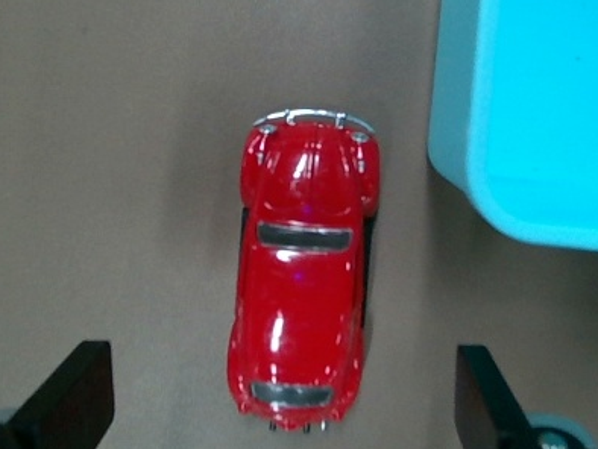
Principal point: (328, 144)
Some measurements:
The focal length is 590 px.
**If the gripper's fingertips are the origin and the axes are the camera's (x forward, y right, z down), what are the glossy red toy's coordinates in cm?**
(3.1, 0.5, -5.2)

